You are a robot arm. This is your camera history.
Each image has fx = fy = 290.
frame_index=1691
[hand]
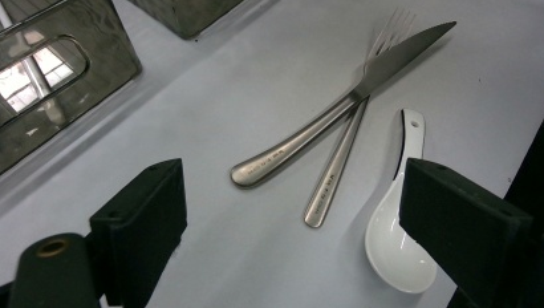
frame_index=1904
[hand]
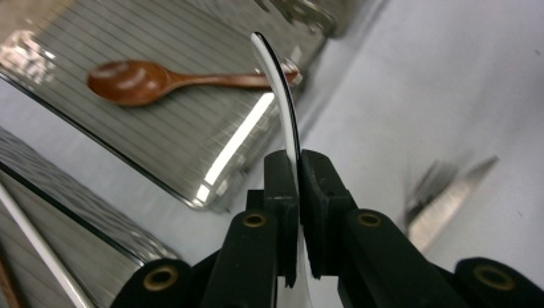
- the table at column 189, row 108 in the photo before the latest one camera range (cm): 21.7
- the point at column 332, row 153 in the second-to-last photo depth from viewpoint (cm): 20.8
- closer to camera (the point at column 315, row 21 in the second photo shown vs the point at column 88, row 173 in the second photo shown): point at column 88, row 173 in the second photo shown
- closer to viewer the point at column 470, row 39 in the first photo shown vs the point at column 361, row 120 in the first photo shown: point at column 361, row 120 in the first photo shown
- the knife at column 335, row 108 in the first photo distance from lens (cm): 22.0
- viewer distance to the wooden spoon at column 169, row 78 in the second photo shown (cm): 24.4
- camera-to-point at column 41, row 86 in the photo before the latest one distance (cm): 17.1
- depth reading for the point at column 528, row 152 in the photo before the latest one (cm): 22.6
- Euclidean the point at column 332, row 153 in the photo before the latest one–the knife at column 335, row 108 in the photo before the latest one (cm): 3.7
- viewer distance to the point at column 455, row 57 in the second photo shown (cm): 27.6
